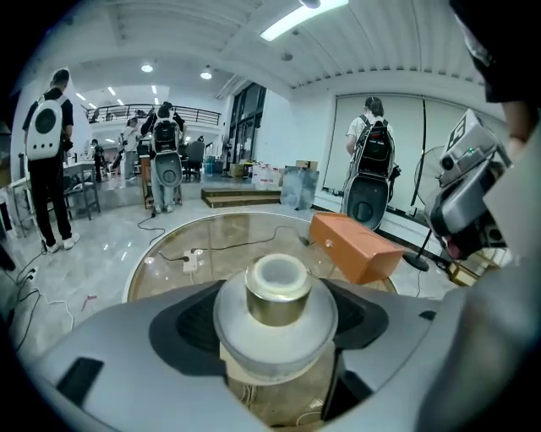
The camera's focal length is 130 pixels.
Query: Can you tell how far the point at (281, 204) is from the camera?
Result: 2.71 m.
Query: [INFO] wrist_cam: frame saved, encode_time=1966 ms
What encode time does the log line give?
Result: The log line gives an encode time of 1966 ms.
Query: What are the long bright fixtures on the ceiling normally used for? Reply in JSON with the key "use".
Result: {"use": "lighting the room"}
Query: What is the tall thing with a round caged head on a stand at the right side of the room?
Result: It is a standing electric fan.
Query: From where the camera sits, does the orange box at (356, 245) lie nearer than the point at (335, 119)?
Result: Yes.
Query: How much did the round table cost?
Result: I can't tell what the round table cost from a photo.
